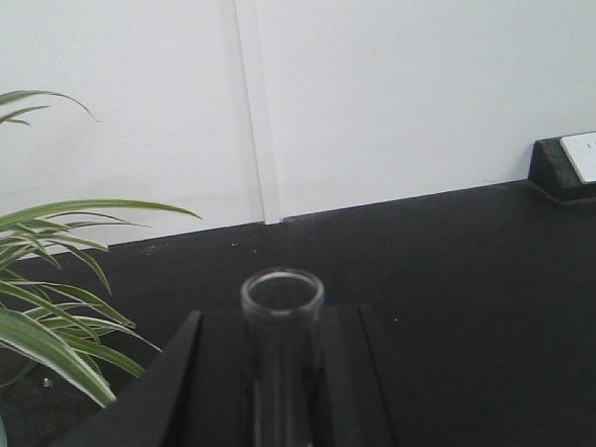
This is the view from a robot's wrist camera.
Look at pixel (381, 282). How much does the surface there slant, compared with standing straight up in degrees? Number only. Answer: 90
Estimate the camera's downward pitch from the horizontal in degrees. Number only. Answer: 30
